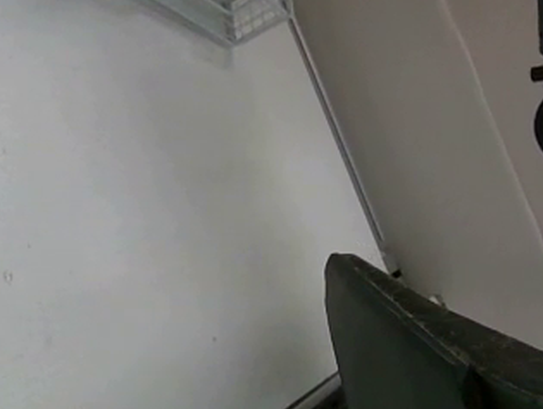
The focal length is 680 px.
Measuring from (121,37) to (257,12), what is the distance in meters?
0.235

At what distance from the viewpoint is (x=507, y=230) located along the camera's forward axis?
2.589ft

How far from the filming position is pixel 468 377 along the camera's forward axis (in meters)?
0.084

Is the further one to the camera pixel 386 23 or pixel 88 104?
pixel 386 23

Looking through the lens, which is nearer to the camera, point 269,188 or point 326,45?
point 269,188

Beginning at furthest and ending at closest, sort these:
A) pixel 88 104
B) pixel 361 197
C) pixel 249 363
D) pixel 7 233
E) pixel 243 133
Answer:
pixel 361 197 → pixel 243 133 → pixel 249 363 → pixel 88 104 → pixel 7 233

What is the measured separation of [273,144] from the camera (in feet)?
2.217

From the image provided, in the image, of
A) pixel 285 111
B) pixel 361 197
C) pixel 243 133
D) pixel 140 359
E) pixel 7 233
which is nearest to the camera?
pixel 7 233

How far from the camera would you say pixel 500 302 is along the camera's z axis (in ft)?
2.647

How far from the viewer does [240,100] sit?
653 mm

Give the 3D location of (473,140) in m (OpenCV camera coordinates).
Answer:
(0.222, -0.072, 0.793)

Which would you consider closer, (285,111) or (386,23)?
(285,111)

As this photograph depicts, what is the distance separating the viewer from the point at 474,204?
80.3 cm

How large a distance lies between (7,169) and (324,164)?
1.328 ft

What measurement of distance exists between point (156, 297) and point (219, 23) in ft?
1.039

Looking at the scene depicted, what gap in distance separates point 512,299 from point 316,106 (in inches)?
12.11

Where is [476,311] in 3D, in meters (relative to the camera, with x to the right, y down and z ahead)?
(0.233, 0.123, 0.822)

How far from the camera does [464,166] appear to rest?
802 mm

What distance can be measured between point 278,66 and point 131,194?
0.999 feet

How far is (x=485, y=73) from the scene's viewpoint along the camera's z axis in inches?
30.54

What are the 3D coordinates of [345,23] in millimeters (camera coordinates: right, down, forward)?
(89, -223, 847)

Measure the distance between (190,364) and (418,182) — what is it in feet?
1.451

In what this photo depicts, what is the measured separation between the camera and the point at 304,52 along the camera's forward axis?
31.80 inches
